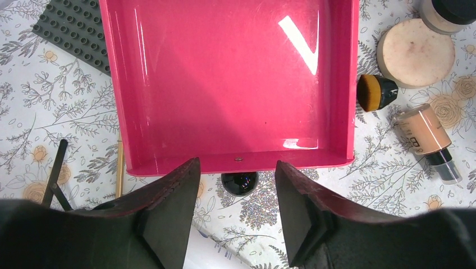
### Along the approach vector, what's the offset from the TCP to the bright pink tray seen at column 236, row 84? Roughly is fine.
~0.08 m

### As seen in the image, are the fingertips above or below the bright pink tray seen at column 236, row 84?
below

